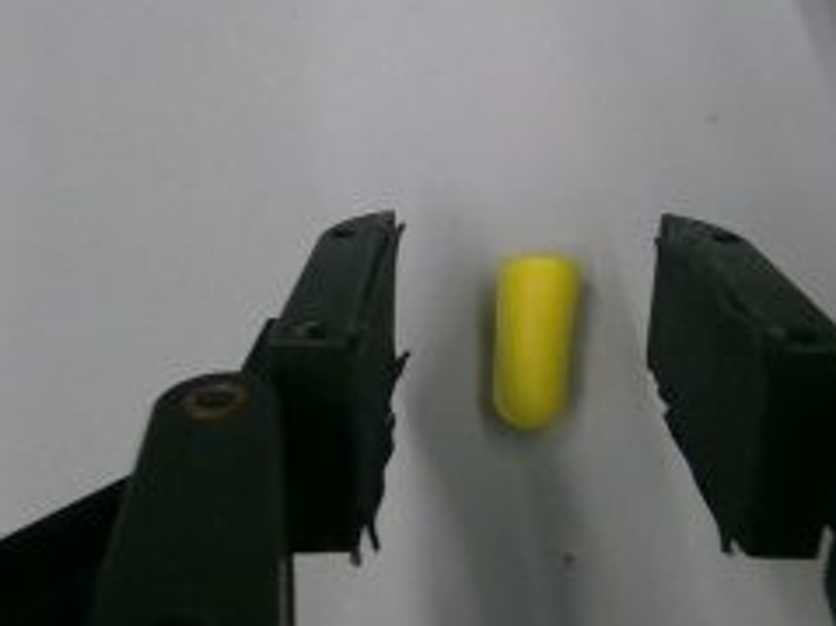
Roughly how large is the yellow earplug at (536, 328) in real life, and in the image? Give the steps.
True size ≈ 2.4 cm
Endpoints: (531, 428), (540, 257)
Size in pixels = √((540 - 531)² + (428 - 257)²) = 171 px
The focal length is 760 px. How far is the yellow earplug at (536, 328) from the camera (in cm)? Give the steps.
Distance from the camera = focal length · true size / size in pixels = 760 · 2.4 / 171 = 10.7 cm
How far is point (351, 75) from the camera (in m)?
0.13
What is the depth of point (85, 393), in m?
0.12
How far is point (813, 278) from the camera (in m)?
0.12
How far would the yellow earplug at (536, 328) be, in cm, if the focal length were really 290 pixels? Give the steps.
Distance from the camera = focal length · true size / size in pixels = 290 · 2.4 / 171 = 4.1 cm
